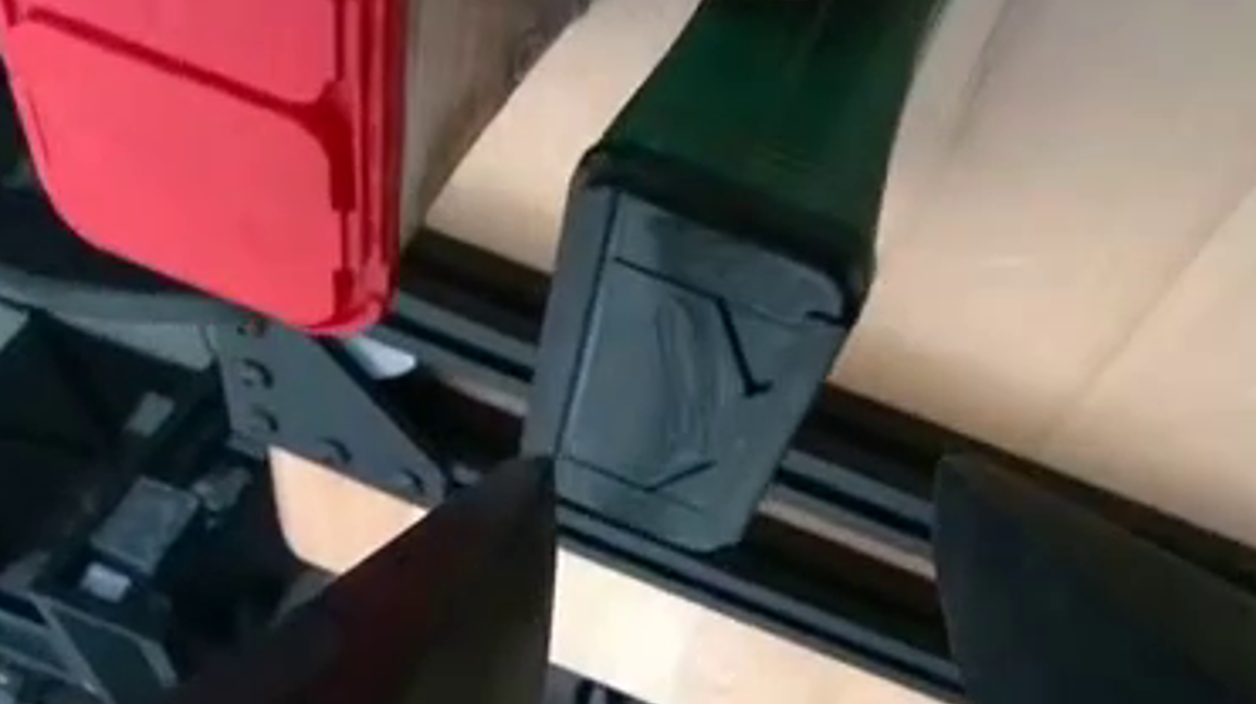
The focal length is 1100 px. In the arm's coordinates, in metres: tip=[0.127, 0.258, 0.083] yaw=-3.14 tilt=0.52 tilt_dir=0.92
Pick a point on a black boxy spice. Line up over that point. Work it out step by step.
Black boxy spice: pixel (729, 262)
Spot straight below the gripper: (770, 465)
Gap right in the picture ~ -0.006 m
Gap up in the picture ~ 0.024 m
Picture right, in the arm's axes = (cos(yaw), sin(yaw)) = (cos(-3.14), sin(-3.14)) = (-1.000, -0.002)
Picture up, in the arm's axes = (-sin(yaw), cos(yaw)) = (0.002, -1.000)
Move = gap right * picture right + gap up * picture up = -0.006 * (-1.000, -0.002) + 0.024 * (0.002, -1.000) = (0.006, -0.024) m
New position = tip + move = (0.127, 0.258) + (0.006, -0.024) = (0.133, 0.234) m
Length of the move = sqrt(0.006**2 + (-0.024)**2) = 0.025 m
Lined up to begin with (within 0.02 m)? 0.025 >= 0.02, so no
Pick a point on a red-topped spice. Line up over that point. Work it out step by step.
Red-topped spice: pixel (208, 11)
Spot straight below the gripper: (770, 465)
Gap right in the picture ~ -0.056 m
Gap up in the picture ~ 0.041 m
Picture right, in the arm's axes = (cos(yaw), sin(yaw)) = (cos(-3.14), sin(-3.14)) = (-1.000, -0.002)
Picture up, in the arm's axes = (-sin(yaw), cos(yaw)) = (0.002, -1.000)
Move = gap right * picture right + gap up * picture up = -0.056 * (-1.000, -0.002) + 0.041 * (0.002, -1.000) = (0.056, -0.041) m
New position = tip + move = (0.127, 0.258) + (0.056, -0.041) = (0.183, 0.217) m
Length of the move = sqrt(0.056**2 + (-0.041)**2) = 0.069 m
Lined up to begin with (within 0.02 m)? 0.069 >= 0.02, so no
